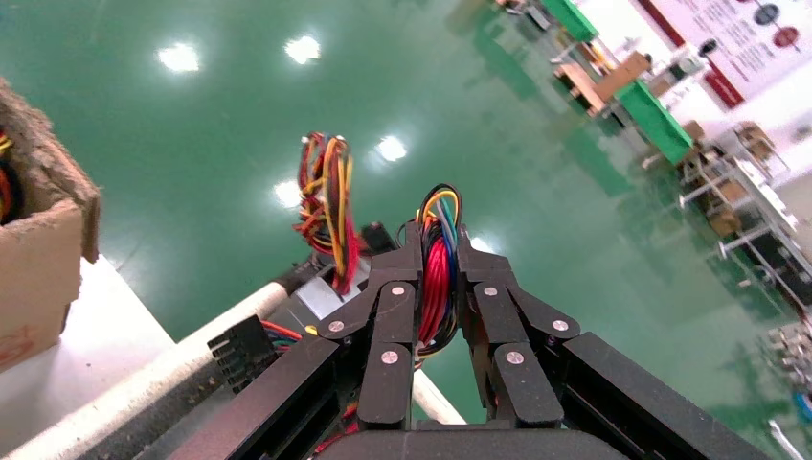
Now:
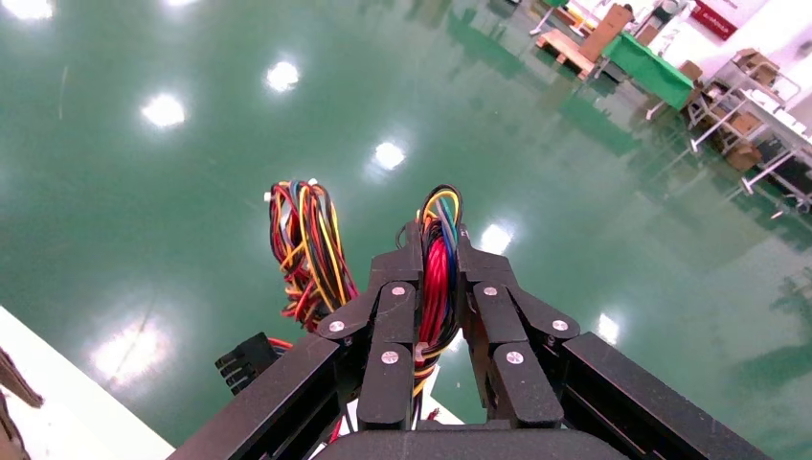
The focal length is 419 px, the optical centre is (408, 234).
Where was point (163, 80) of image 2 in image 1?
[192, 27]
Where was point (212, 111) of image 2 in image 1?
[234, 69]
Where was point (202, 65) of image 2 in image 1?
[233, 23]
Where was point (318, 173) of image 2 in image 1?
hidden
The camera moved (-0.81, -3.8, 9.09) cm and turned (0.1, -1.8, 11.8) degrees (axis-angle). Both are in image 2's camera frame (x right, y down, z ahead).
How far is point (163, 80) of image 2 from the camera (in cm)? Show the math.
In image 1: (192, 27)
Lens distortion: small
Corrected for the turn = (192, 27) rotated by (-0.1, 1.8, -11.8) degrees = (172, 78)
Parallax in x = 172 - 163 = 9 px, too small to triangulate
Estimated depth ≈ 179.7 cm
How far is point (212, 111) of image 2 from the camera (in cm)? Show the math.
In image 1: (234, 69)
Lens distortion: small
Corrected for the turn = (234, 69) rotated by (-0.1, 1.8, -11.8) degrees = (220, 109)
Parallax in x = 220 - 212 = 8 px, too small to triangulate
Estimated depth ≈ 180.0 cm
